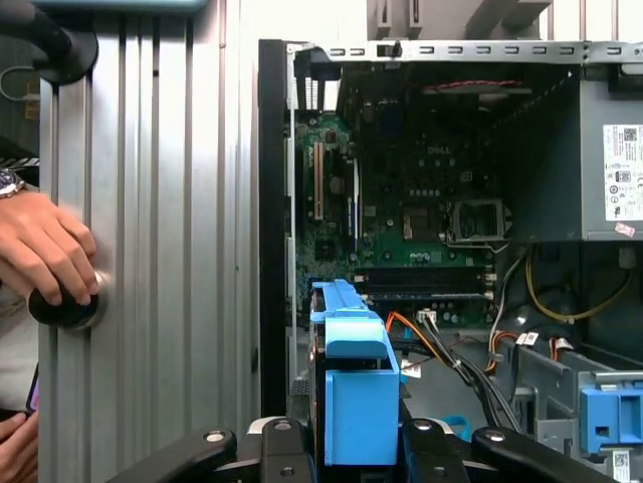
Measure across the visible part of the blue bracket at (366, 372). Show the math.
Physical size ≈ 2.1 cm
Edges: (325, 376), (398, 369)
Size in the image = √((398 - 325)² + (376 - 369)²) = 73 px
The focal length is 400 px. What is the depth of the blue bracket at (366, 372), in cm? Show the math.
Distance = focal length · physical size / size in the image = 400 · 2.1 / 73 = 11.5 cm
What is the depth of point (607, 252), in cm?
42.1
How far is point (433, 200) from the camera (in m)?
0.456
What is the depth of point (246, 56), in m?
0.476
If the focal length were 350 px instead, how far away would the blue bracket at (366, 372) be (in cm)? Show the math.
Distance = focal length · physical size / size in the image = 350 · 2.1 / 73 = 10.1 cm
